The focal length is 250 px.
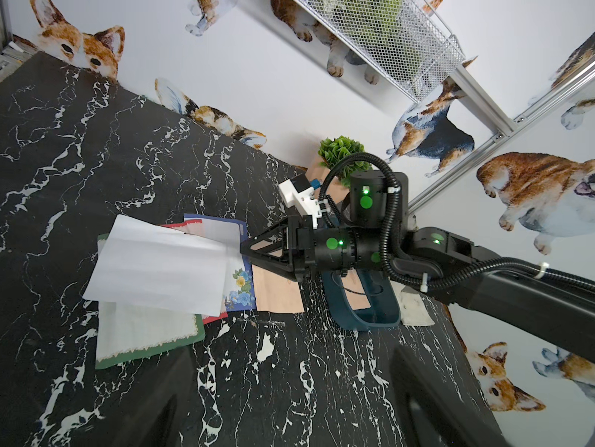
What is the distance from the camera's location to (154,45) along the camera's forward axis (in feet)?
1.633

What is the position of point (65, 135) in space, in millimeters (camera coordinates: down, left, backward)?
(-133, 375, -391)

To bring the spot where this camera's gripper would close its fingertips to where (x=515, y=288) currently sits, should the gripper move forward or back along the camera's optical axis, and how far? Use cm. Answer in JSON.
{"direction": "forward", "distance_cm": 16.1}

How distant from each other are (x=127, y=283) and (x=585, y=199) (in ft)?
3.261

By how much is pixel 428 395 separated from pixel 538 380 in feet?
2.755

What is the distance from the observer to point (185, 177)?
48.5cm

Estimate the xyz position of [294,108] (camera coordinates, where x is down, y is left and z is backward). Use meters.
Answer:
(-0.281, 0.009, -0.644)

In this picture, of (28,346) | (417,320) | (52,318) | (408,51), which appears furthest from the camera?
(417,320)

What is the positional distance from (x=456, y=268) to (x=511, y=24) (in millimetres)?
642

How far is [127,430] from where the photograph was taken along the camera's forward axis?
5.9cm

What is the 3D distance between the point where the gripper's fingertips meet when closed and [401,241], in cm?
26.1

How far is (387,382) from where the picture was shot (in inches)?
19.73

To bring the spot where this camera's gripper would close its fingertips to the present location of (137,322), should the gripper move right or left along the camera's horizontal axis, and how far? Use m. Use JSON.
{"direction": "left", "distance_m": 0.197}

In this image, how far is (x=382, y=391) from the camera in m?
0.482

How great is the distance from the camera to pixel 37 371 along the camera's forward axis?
0.812ft

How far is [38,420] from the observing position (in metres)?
0.233

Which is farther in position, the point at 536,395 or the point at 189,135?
the point at 536,395

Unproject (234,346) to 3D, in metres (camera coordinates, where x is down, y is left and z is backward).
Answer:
(0.170, 0.094, -0.369)

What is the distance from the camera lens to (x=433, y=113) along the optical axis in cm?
71.9

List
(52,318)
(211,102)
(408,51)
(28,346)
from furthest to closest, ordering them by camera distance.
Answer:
(211,102) → (408,51) → (52,318) → (28,346)

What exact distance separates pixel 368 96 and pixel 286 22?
0.867 ft

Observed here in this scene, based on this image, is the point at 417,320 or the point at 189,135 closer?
the point at 189,135

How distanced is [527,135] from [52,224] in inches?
44.49

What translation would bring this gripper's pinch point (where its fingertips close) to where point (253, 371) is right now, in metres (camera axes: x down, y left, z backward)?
(0.153, 0.062, -0.271)

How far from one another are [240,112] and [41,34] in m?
0.389

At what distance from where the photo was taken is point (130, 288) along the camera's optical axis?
0.324 metres

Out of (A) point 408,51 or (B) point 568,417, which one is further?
(B) point 568,417
